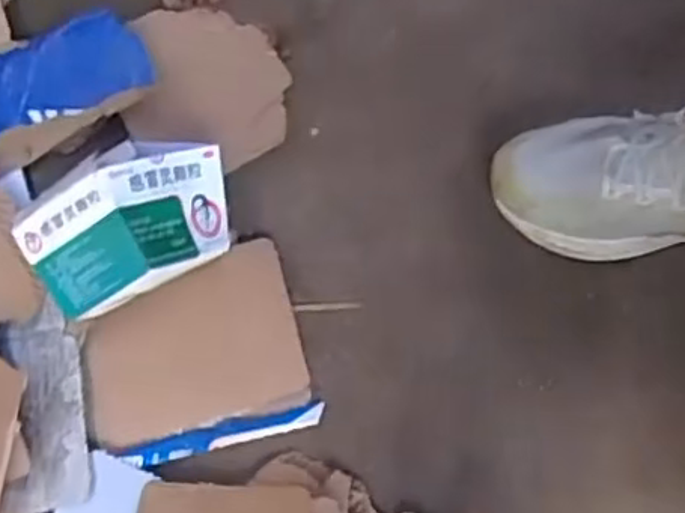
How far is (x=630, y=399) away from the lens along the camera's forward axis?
619 mm

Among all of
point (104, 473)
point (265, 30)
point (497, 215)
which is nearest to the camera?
point (104, 473)

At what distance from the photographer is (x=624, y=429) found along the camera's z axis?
2.011ft

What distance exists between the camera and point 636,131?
62.6 cm

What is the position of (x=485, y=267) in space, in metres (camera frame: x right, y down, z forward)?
(0.108, 0.008, 0.653)

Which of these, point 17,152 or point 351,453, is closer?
point 351,453

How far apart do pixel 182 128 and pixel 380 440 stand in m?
0.284

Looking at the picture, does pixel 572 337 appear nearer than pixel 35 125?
Yes

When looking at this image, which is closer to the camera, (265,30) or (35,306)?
(35,306)

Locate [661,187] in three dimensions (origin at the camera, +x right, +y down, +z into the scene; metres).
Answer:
(0.217, -0.047, 0.583)

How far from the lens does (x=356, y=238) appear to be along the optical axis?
66.3 cm

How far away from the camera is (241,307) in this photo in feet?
2.115

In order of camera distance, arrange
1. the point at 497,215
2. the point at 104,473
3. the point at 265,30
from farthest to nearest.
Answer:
the point at 265,30 → the point at 497,215 → the point at 104,473

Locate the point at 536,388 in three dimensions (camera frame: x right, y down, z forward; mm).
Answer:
(139, 95, 623)

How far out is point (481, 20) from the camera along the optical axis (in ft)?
2.368

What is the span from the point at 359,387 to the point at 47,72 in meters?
0.357

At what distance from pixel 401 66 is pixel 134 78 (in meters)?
0.213

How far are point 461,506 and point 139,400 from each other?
0.236 m

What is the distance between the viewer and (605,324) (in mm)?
635

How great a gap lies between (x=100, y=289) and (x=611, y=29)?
0.456 meters

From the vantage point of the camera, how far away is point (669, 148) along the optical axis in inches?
23.45

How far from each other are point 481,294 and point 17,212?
0.349 meters

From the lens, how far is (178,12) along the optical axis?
29.15 inches
